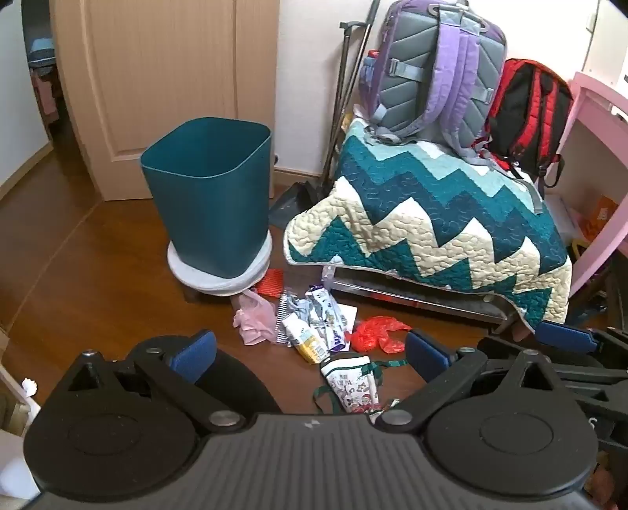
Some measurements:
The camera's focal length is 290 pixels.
Query: Distance from camera: which is greater, pixel (400, 261) or pixel (359, 294)? Answer in JSON.
Result: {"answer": "pixel (359, 294)"}
Query: Given 500 mm, is pixel (150, 263) nearer the camera than that? Answer in JSON.
Result: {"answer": false}
Query: Relative to the camera, is pixel (429, 45) nearer than pixel (68, 334)? Answer in JSON.
Result: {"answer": true}
Query: How much distance separates the camera from pixel (342, 355)? In mm, please. Answer in JSON.
Result: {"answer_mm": 720}
